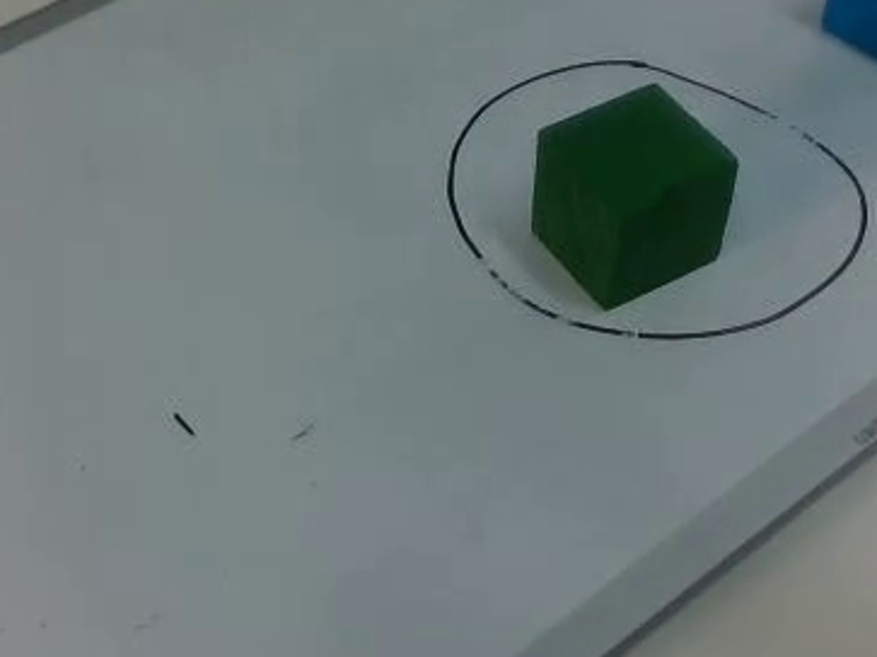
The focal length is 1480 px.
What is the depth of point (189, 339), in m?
0.528
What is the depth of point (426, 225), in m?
0.561
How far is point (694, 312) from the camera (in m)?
0.526
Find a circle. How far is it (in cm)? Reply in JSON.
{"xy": [796, 235], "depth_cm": 55.0}
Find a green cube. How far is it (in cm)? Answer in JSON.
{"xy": [634, 182], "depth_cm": 49.7}
